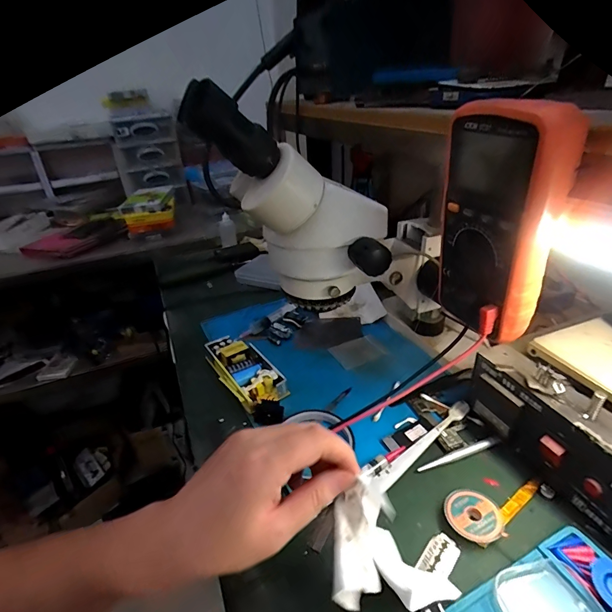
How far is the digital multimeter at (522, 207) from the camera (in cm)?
29.6
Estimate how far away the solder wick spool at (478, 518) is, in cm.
32.2
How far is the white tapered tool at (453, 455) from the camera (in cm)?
37.8
